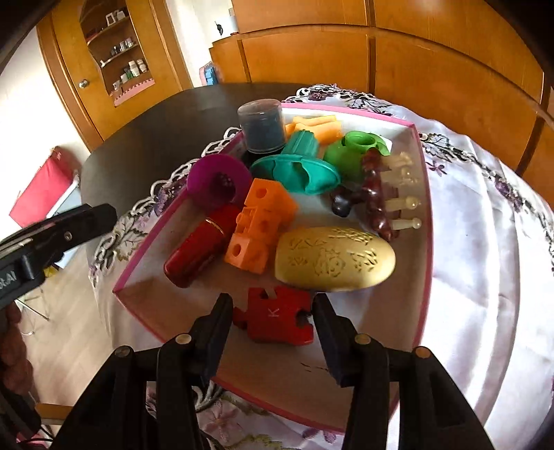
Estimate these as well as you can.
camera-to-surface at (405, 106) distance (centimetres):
32
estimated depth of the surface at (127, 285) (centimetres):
13
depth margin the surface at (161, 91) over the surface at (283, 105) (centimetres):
104
